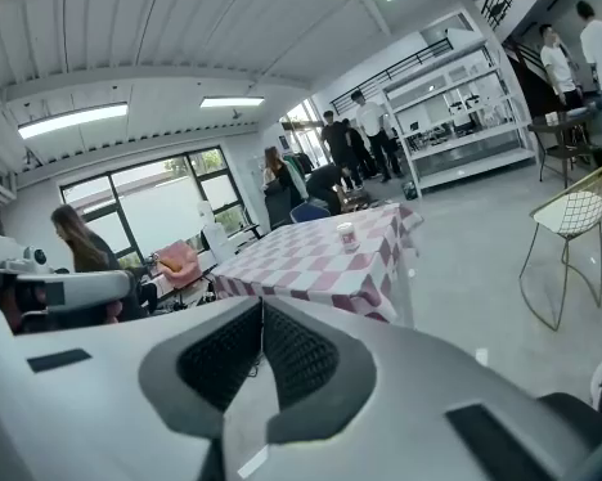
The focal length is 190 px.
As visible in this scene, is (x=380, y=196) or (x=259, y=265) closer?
(x=259, y=265)

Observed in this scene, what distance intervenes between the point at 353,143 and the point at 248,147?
254.5 centimetres

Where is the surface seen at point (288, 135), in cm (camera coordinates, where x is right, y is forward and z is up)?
(-29.6, 536.8, 318.8)

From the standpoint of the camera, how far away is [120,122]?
5.585 feet

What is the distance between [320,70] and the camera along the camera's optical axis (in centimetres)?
293.3

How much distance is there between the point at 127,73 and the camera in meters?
0.986

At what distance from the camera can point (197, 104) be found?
238.3 centimetres

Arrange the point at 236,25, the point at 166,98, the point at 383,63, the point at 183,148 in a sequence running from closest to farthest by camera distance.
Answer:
the point at 236,25
the point at 166,98
the point at 183,148
the point at 383,63

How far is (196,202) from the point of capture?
145.71 inches

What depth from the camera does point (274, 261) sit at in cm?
79.6

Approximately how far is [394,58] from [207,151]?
732.5 cm

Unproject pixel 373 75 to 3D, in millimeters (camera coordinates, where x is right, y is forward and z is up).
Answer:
(2975, 5503, 5844)

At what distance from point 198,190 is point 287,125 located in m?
3.449

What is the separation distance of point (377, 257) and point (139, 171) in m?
4.168

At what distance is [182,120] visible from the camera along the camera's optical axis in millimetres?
2604

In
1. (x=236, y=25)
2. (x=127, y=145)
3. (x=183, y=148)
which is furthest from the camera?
(x=183, y=148)

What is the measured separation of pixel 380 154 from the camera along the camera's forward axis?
11.709 ft

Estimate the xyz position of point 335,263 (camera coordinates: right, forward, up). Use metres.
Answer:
(0.104, 0.606, -0.069)

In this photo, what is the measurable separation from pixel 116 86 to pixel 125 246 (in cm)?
264.3

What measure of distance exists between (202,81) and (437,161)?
14.290 feet

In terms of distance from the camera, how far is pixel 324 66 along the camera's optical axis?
282.0cm

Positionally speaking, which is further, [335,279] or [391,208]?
[391,208]
